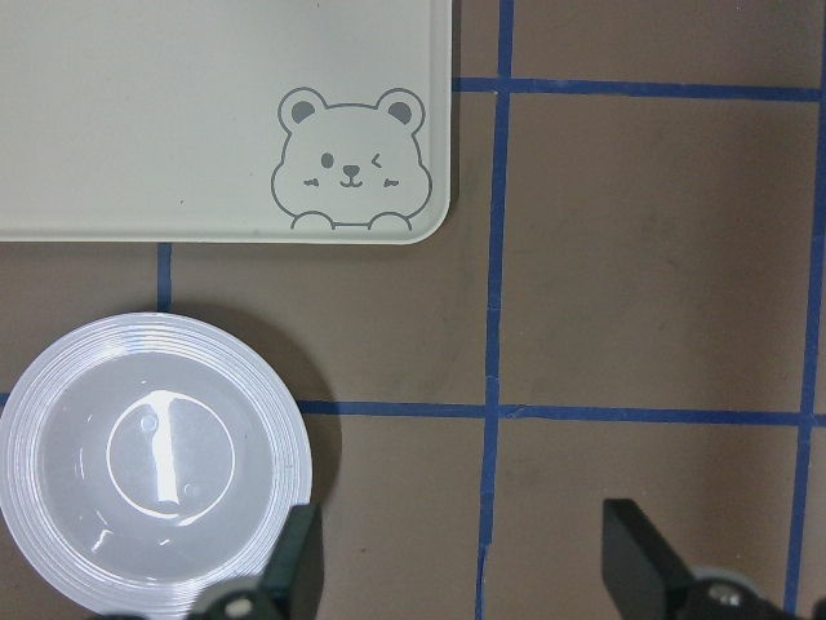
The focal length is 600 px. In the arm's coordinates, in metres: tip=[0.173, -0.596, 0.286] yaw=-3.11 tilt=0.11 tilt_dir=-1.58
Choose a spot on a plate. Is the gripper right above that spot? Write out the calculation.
Plate: pixel (156, 465)
Spot straight below the gripper: (432, 386)
Gap right in the image ≈ -0.206 m
Gap up in the image ≈ -0.055 m
Image right, in the arm's axes = (cos(yaw), sin(yaw)) = (cos(-3.11), sin(-3.11)) = (-1.000, -0.032)
Image up, in the arm's axes = (-sin(yaw), cos(yaw)) = (0.032, -1.000)
Move = gap right × image right + gap up × image up = -0.206 × (-1.000, -0.032) + (-0.055) × (0.032, -1.000) = (0.204, 0.062) m
Goal = tip + move = (0.173, -0.596) + (0.204, 0.062) = (0.377, -0.534) m
Distance to move = √(0.204² + 0.062²) = 0.213 m
Lined up (within 0.02 m)? 0.213 ≥ 0.02, so no
